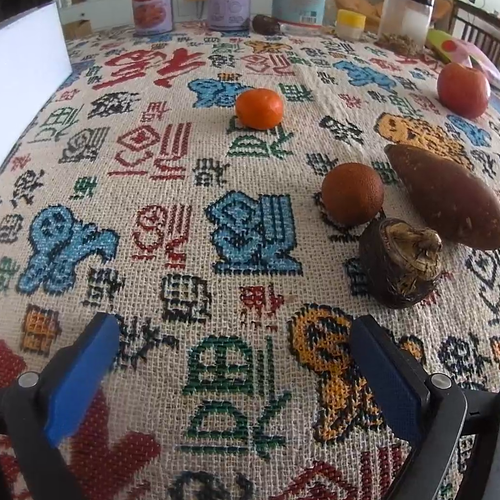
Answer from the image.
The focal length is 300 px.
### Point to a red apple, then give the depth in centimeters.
column 463, row 88, 21.7 cm

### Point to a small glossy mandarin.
column 258, row 108

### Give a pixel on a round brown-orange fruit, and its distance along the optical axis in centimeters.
column 352, row 192, 13.1 cm

